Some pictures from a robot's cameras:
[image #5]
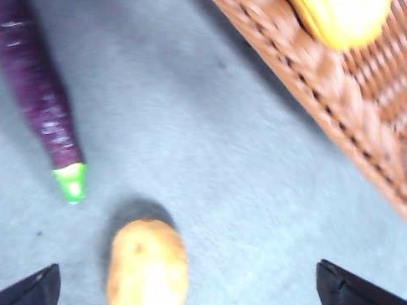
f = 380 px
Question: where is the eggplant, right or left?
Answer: left

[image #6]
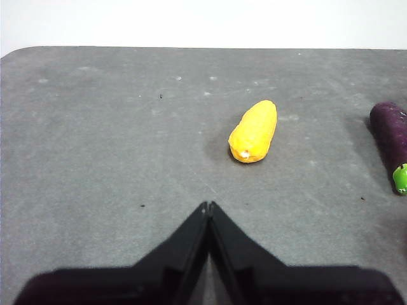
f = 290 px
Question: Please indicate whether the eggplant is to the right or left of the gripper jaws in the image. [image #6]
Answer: right

